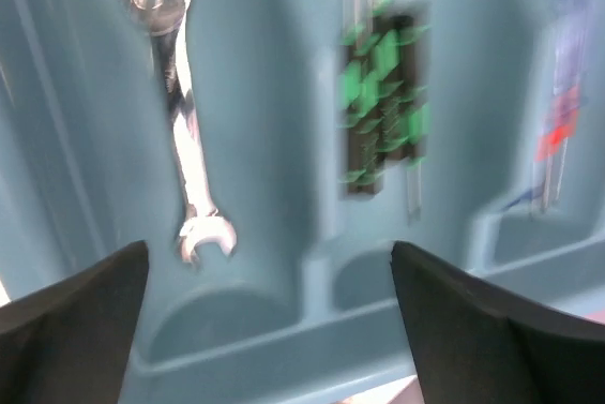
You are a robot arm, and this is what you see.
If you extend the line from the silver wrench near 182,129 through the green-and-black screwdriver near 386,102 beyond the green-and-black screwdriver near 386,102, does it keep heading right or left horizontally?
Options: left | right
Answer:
right
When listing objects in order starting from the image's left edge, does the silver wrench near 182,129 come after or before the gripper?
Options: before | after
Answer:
before
